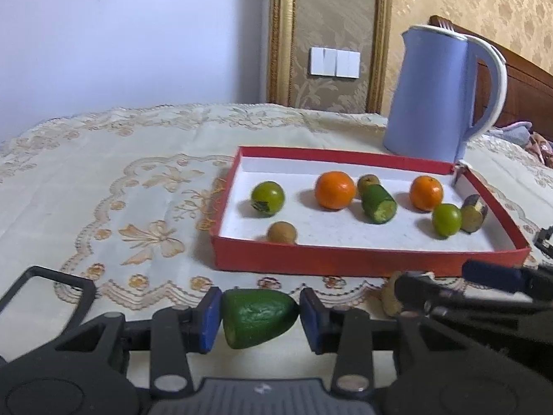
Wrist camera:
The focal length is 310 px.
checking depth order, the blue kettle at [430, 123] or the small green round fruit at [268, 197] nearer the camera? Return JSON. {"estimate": "small green round fruit"}
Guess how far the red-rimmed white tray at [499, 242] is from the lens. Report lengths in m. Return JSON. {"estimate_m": 0.28}
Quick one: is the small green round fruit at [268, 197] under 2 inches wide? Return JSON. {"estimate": true}
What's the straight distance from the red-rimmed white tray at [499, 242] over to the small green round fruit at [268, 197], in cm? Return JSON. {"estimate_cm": 27}
